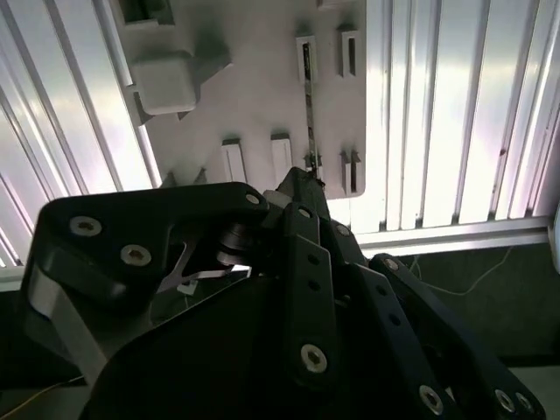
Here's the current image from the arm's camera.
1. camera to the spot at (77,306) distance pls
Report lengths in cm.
The camera is 6.8 cm from the spot at (77,306).
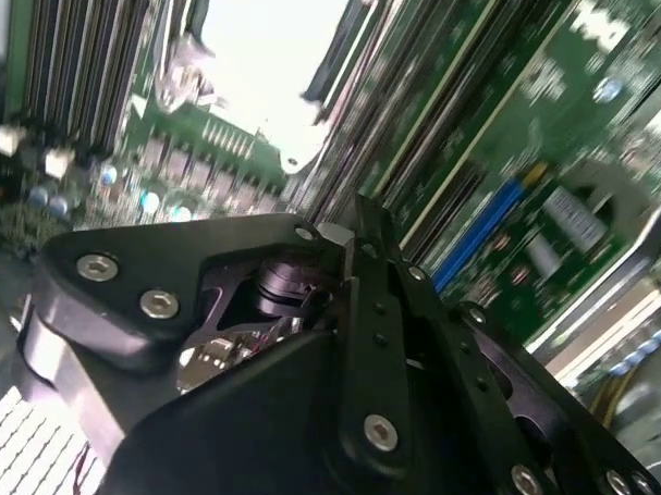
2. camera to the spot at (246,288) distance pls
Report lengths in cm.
The camera is 11.0 cm from the spot at (246,288).
